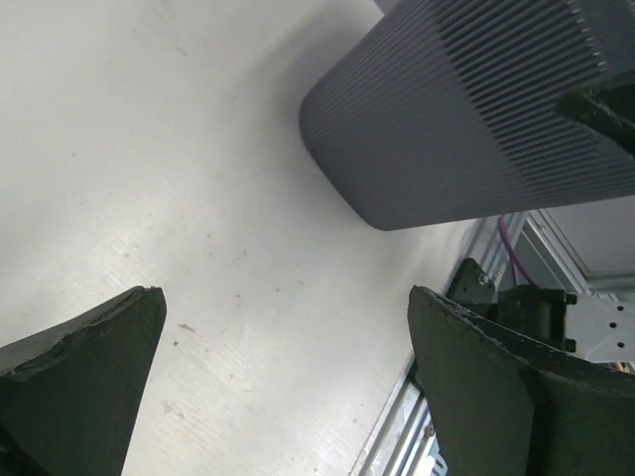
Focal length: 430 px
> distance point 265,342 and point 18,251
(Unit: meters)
0.225
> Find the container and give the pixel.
455,120
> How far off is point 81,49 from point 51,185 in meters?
0.128
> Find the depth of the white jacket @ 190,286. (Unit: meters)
Not visible.
